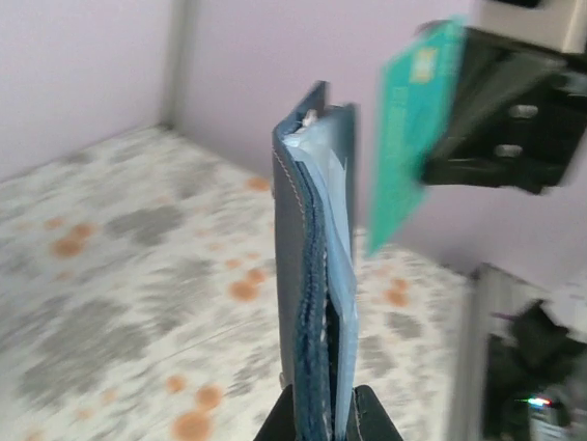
1. How far ahead of the fingertips, along the approach axis, is the teal card in centimetres? A rough figure will do.
10
2. Is the teal card on the left or right of the gripper as seen in the photo?
right
